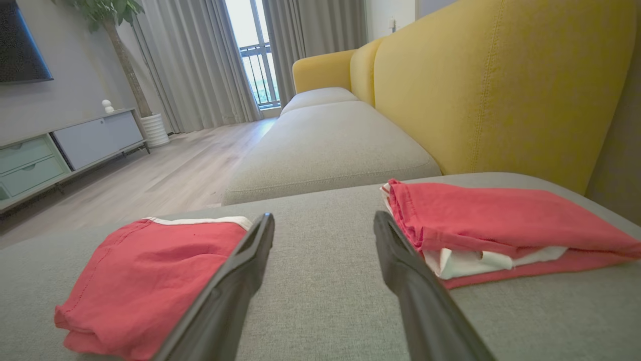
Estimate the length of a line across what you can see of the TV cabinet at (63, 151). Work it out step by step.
Actual size ~ 36.4 cm
Edges: (54, 129), (73, 176)
Apparent size = sqrt((73 - 54)**2 + (176 - 129)**2) = 51 px
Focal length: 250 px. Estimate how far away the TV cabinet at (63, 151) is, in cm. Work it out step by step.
Distance from the camera = focal length * actual size / apparent size = 250 * 36.4 / 51 = 178.4 cm
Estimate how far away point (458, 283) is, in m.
0.212
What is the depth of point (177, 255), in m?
0.227
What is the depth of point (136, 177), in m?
1.998
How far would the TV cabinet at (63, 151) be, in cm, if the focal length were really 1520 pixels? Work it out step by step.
Distance from the camera = focal length * actual size / apparent size = 1520 * 36.4 / 51 = 1084.9 cm
